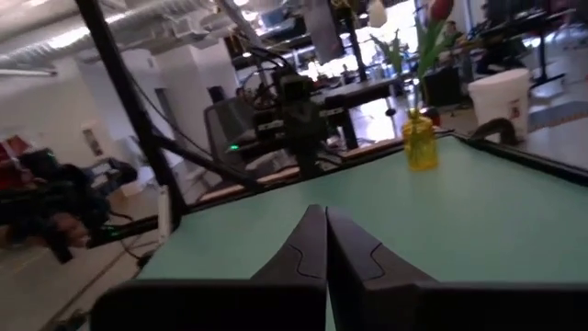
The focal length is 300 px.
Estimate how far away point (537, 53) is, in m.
4.08
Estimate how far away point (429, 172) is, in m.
0.60
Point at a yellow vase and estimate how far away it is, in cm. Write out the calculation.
Position in the image: (419, 141)
Edges: (416, 117), (423, 169)
Size in pixels = √((423 − 416)² + (169 − 117)²) = 52 px
Real size ≈ 10.9 cm
Distance = focal length × real size / size in pixels = 300 × 10.9 / 52 = 62.9 cm
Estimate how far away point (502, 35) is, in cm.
408.3
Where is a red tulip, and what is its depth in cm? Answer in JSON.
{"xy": [439, 14], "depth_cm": 51.1}
